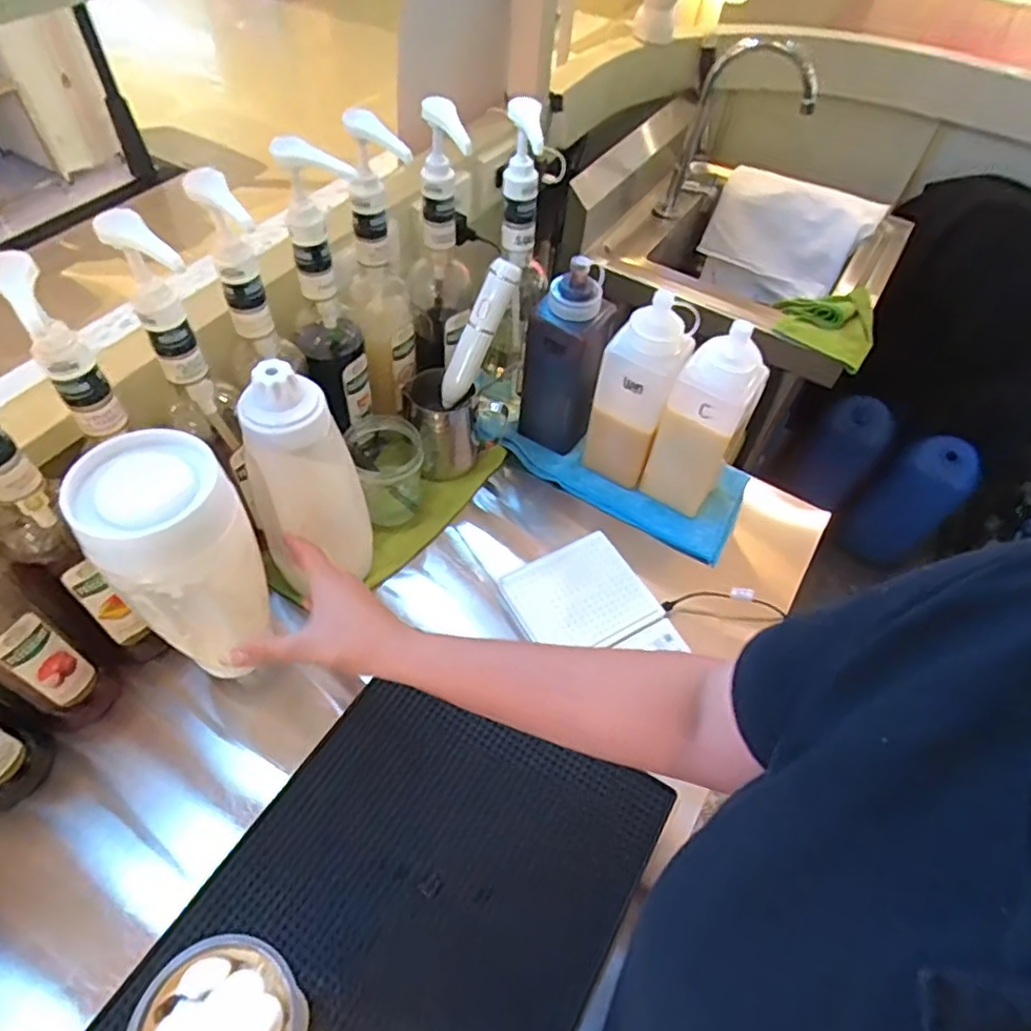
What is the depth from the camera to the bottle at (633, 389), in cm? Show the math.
Edge pixels: (672, 292), (596, 473)
Real span parallel to the image plane ≈ 22.4 cm
Span in the image = sqrt((672 - 596)^2 + (473 - 292)^2) = 196 px
Focal length ≈ 650 px
Depth = focal length * real span / span in the image = 650 * 22.4 / 196 = 74.3 cm
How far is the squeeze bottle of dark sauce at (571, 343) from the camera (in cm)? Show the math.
Edge pixels: (590, 259), (531, 440)
Real span parallel to the image plane ≈ 22.5 cm
Span in the image = sqrt((590 - 531)^2 + (440 - 259)^2) = 190 px
Depth = focal length * real span / span in the image = 650 * 22.5 / 190 = 77.0 cm
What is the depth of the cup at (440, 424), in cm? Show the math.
Edge pixels: (436, 368), (444, 481)
Real span parallel to the image plane ≈ 13.7 cm
Span in the image = sqrt((444 - 436)^2 + (481 - 368)^2) = 113 px
Depth = focal length * real span / span in the image = 650 * 13.7 / 113 = 78.8 cm
